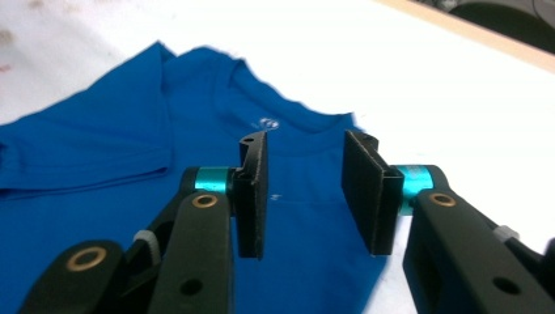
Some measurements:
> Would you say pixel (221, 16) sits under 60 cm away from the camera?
Yes.
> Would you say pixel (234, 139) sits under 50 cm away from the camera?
Yes.
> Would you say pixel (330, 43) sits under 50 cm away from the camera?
Yes.
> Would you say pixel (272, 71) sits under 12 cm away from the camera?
No.
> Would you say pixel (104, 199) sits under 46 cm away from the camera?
Yes.
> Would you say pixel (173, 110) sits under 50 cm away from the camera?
Yes.
